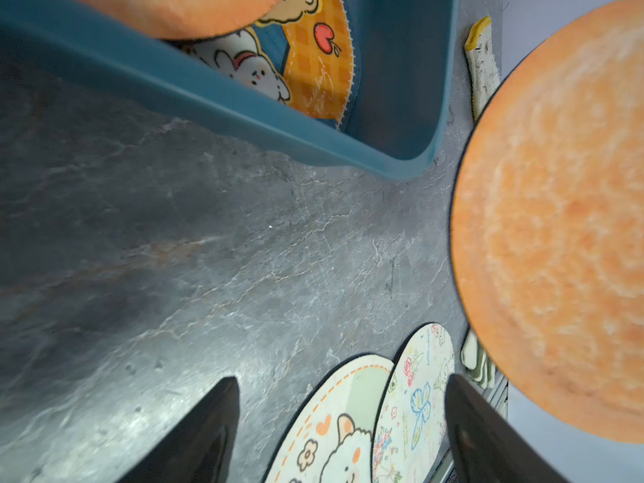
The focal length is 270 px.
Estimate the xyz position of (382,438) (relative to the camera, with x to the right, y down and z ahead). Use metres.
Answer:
(0.053, 0.160, 0.235)

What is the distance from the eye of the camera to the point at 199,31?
0.095m

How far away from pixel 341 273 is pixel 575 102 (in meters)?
0.154

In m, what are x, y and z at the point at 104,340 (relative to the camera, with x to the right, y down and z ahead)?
(-0.084, 0.036, 0.109)

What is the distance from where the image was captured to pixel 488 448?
67 mm

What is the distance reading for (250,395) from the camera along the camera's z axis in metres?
0.153

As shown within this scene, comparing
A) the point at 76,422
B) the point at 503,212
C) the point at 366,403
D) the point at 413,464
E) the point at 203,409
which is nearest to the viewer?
the point at 203,409

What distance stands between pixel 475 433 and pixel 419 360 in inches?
8.84

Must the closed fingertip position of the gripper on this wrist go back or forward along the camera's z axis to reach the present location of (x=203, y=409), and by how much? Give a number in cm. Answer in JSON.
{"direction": "back", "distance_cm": 1.7}

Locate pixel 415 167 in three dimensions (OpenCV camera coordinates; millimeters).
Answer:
(43, -31, 120)

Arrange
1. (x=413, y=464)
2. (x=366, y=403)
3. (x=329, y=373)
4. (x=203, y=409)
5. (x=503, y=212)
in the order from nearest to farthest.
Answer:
(x=203, y=409) → (x=503, y=212) → (x=329, y=373) → (x=366, y=403) → (x=413, y=464)

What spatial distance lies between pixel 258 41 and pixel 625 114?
17.6 cm

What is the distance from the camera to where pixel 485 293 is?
13.5cm

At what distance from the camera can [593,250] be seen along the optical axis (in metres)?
0.127

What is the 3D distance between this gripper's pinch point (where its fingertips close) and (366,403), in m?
0.150

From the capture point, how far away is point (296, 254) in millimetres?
169

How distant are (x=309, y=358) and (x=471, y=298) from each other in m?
0.106

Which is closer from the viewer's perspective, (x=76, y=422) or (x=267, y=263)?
(x=76, y=422)

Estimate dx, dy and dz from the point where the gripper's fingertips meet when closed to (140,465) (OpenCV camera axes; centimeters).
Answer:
(-4.4, -0.3, -3.4)

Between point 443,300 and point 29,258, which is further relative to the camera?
point 443,300

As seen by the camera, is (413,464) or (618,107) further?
(413,464)

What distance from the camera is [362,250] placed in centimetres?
21.3

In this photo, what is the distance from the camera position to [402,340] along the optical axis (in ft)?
0.853

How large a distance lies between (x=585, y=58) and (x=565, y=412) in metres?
0.157

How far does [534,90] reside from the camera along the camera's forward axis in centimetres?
12.2

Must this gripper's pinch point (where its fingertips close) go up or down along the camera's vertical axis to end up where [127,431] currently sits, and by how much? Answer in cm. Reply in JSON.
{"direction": "down", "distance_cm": 2.4}
